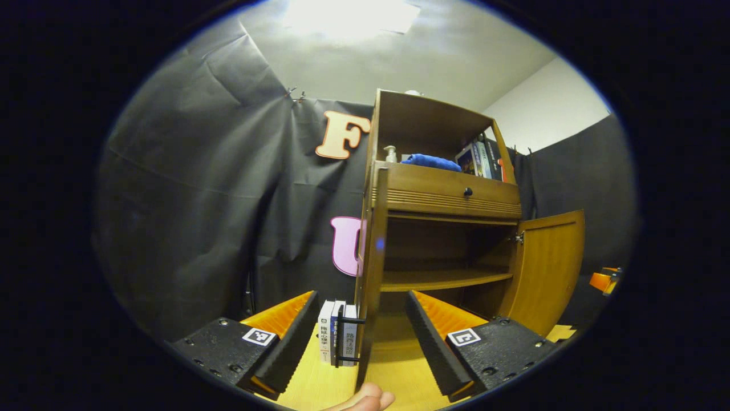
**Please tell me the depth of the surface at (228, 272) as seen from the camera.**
16.3 inches

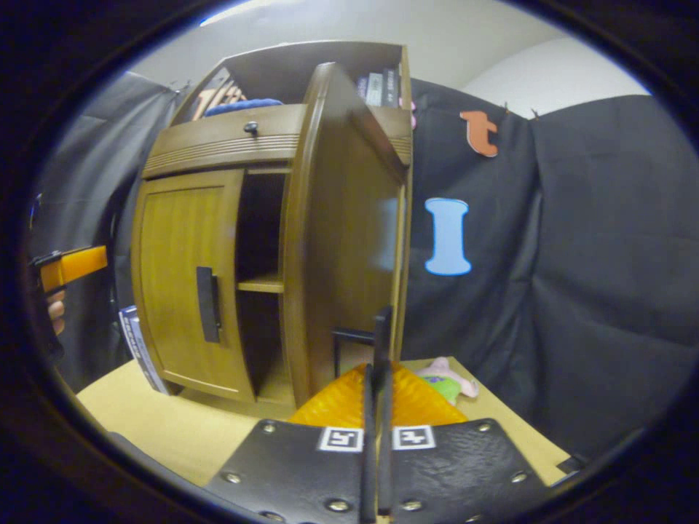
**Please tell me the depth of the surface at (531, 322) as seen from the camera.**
30.3 inches

